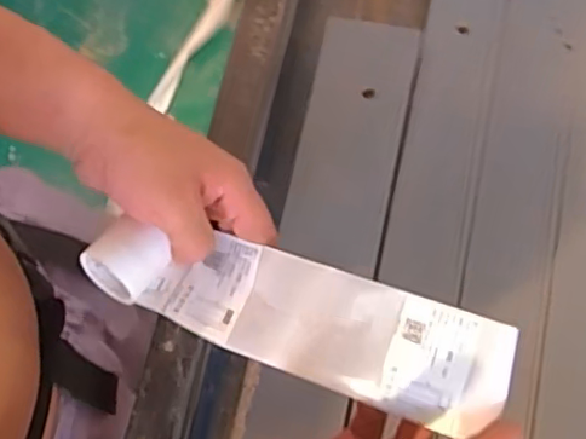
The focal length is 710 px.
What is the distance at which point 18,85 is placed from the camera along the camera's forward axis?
1.219ft

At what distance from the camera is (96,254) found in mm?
380

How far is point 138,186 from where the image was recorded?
37.1 cm

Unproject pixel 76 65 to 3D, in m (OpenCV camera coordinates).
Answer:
(-0.116, -0.082, 0.378)

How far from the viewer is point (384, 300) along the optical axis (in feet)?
1.210

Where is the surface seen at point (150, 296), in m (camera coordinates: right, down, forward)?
(-0.081, 0.044, 0.400)

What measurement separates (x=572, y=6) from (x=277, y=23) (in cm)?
25.0

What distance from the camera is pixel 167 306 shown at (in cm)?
39.7

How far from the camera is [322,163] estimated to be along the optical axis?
2.023 feet

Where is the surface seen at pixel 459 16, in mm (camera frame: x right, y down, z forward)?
(144, -176, 625)

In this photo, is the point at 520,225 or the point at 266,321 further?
the point at 520,225

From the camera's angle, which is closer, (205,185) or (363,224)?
(205,185)

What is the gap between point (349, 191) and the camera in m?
0.612

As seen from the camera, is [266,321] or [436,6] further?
[436,6]

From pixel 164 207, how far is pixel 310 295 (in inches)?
3.58

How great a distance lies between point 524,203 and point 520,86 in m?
0.100

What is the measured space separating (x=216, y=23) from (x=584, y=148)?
1217 mm

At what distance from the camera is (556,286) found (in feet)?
1.834

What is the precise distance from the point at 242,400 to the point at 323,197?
0.628 ft

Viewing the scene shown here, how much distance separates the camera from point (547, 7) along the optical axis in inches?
24.35

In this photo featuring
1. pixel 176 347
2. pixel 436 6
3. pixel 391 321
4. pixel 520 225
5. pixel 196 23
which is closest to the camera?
pixel 391 321

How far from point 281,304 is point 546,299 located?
26.8cm

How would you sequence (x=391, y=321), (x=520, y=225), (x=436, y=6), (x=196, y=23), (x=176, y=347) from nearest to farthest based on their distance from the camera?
(x=391, y=321)
(x=176, y=347)
(x=520, y=225)
(x=436, y=6)
(x=196, y=23)
